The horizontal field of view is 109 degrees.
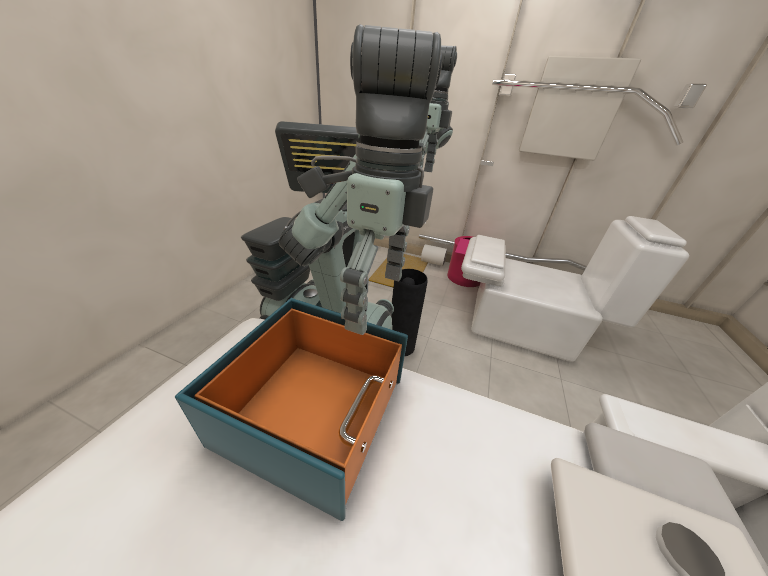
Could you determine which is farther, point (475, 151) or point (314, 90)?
point (314, 90)

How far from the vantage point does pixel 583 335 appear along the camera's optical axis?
1597mm

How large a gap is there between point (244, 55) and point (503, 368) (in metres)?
2.551

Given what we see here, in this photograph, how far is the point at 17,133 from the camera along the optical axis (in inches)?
39.66

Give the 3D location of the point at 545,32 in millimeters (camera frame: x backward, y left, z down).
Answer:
(-1757, -1039, -1644)

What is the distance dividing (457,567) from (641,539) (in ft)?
0.659

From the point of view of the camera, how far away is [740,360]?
1.864m

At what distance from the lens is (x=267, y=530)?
1.039 ft

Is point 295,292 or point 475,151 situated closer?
point 295,292

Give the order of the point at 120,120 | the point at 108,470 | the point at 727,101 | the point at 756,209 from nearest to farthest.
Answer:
1. the point at 108,470
2. the point at 120,120
3. the point at 727,101
4. the point at 756,209

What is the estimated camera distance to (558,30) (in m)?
1.733

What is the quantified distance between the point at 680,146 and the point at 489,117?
4.058 feet

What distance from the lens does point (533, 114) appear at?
1888 millimetres

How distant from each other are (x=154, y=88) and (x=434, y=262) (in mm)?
2191

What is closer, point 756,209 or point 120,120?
point 120,120

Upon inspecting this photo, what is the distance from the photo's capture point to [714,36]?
1533mm

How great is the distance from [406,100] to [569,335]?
1827mm

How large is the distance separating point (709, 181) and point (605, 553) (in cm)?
267.6

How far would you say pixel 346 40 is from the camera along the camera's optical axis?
2.164 meters

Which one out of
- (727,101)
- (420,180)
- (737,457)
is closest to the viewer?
(420,180)

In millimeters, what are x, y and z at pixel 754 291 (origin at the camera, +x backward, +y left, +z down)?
(-2033, -2759, 26)

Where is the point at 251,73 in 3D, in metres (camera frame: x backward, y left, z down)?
(-1.824, 0.885, -1.433)

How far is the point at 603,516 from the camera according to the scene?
310 millimetres
